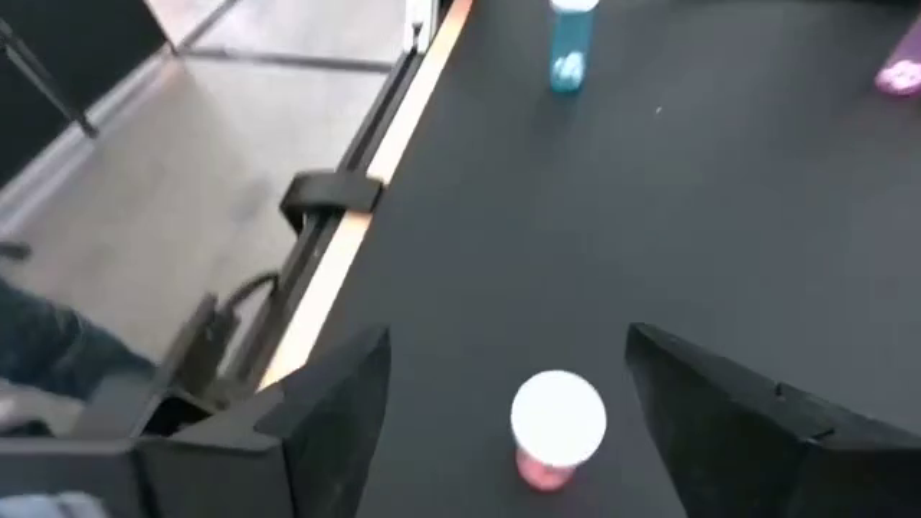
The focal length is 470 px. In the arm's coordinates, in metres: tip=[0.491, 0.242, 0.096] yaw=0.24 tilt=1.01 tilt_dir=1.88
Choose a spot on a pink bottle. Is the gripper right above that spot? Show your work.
Pink bottle: at (557, 426)
Going straight down, the gripper lands at: (513, 399)
Gap right in the picture ~ 0.012 m
Gap up in the picture ~ -0.008 m
Picture right, in the arm's axes = (cos(yaw), sin(yaw)) = (cos(0.24), sin(0.24)) = (0.971, 0.238)
Picture up, in the arm's axes = (-sin(yaw), cos(yaw)) = (-0.238, 0.971)
Move = gap right * picture right + gap up * picture up = 0.012 * (0.971, 0.238) + (-0.008) * (-0.238, 0.971) = (0.014, -0.005) m
Goal = tip + move = (0.491, 0.242) + (0.014, -0.005) = (0.505, 0.237) m
Length of the move = sqrt(0.014**2 + (-0.005)**2) = 0.015 m
Lined up (within 0.02 m)? 0.015 < 0.02, so yes
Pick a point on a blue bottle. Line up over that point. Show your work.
Blue bottle: at (572, 45)
Going straight down, the gripper lands at: (513, 399)
Gap right in the picture ~ 0.051 m
Gap up in the picture ~ 0.230 m
Picture right, in the arm's axes = (cos(yaw), sin(yaw)) = (cos(0.24), sin(0.24)) = (0.971, 0.238)
Picture up, in the arm's axes = (-sin(yaw), cos(yaw)) = (-0.238, 0.971)
Move = gap right * picture right + gap up * picture up = 0.051 * (0.971, 0.238) + 0.230 * (-0.238, 0.971) = (-0.005, 0.235) m
Goal = tip + move = (0.491, 0.242) + (-0.005, 0.235) = (0.486, 0.477) m
Length of the move = sqrt((-0.005)**2 + 0.235**2) = 0.235 m
Already lined up (within 0.02 m)? 0.235 >= 0.02, so no
